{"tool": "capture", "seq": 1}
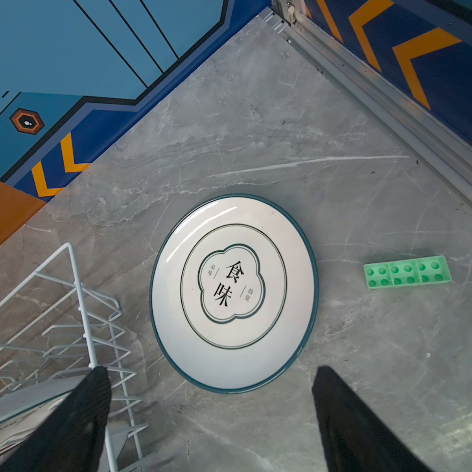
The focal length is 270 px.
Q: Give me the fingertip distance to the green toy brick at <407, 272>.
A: approx. 214 millimetres
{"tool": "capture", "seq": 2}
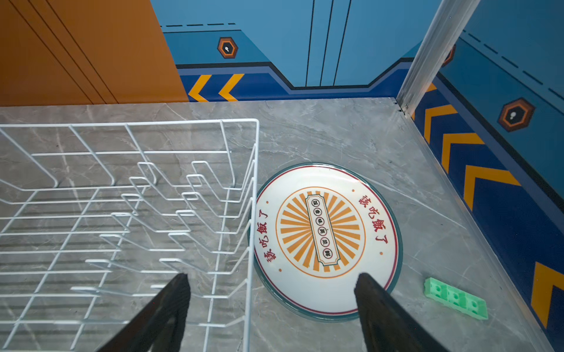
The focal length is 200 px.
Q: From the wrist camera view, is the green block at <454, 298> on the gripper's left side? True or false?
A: false
